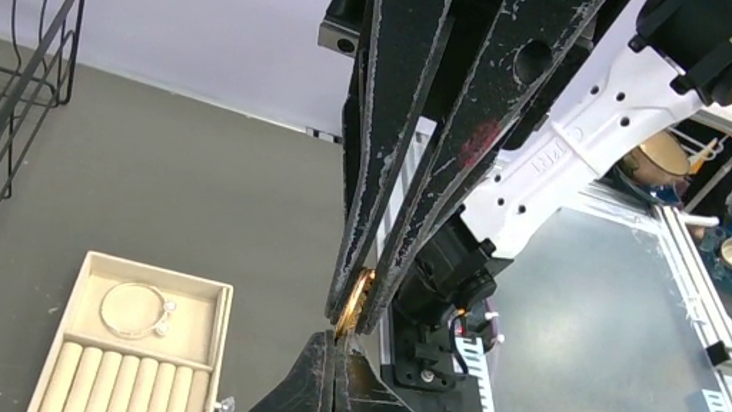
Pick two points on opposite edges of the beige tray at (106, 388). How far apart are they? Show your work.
True size ≈ 13.6 cm
Opposite edges: (52, 345), (217, 386)
Size in the image = sqrt((217 - 52)^2 + (386 - 345)^2) = 170 px
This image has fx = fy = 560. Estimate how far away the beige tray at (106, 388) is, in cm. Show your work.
Distance = focal length * true size / size in the image = 560 * 13.6 / 170 = 44.8 cm
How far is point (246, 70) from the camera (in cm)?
73.3
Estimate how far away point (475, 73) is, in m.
0.13
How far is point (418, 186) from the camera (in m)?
0.14
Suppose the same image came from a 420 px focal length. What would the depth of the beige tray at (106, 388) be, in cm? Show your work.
Distance = focal length * true size / size in the image = 420 * 13.6 / 170 = 33.6 cm
